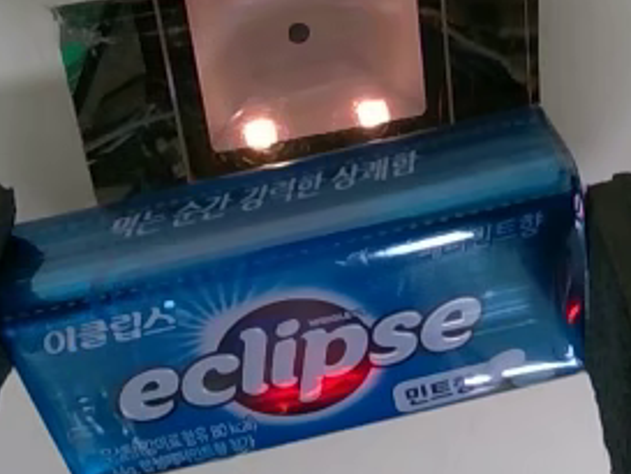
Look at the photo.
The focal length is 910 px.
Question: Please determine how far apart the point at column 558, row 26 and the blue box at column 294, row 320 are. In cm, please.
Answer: About 5.5 cm

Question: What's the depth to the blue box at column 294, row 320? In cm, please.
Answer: About 11.7 cm

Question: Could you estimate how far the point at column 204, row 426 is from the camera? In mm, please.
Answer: About 125 mm

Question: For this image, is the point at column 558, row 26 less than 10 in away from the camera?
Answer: Yes

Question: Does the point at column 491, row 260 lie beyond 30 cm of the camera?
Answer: No

